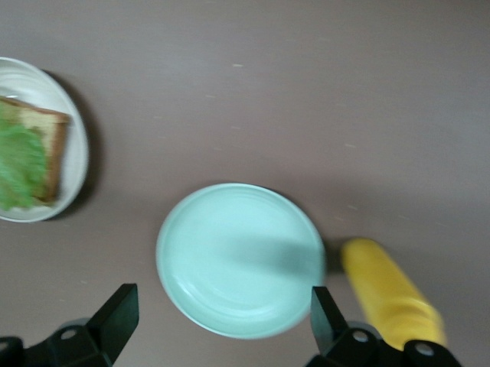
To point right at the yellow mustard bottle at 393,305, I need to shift 126 millimeters right and 42 millimeters down.
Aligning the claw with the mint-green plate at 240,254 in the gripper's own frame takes 5 millimeters right and 51 millimeters down.
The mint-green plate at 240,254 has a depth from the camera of 370 millimeters.
